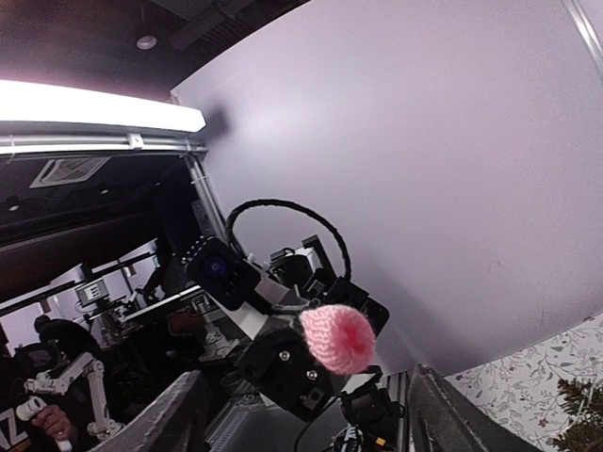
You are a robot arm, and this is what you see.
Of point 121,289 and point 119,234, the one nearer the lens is point 121,289.
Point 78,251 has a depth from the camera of 3.61 meters.
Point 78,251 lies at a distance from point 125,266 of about 0.84 meters.
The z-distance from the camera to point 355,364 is 0.11 meters.
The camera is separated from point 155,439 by 0.06 meters.
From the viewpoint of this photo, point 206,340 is 1.35 meters away.
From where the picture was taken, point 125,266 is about 3.56 meters away.
